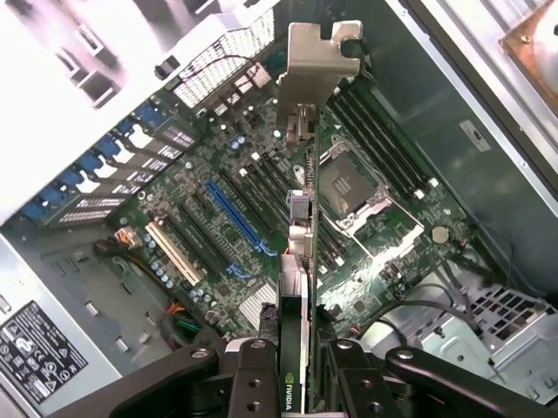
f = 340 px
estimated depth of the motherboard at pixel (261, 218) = 38.9 centimeters
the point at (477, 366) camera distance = 31.5 centimeters
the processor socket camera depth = 38.8 centimeters
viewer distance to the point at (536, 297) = 37.8 centimeters
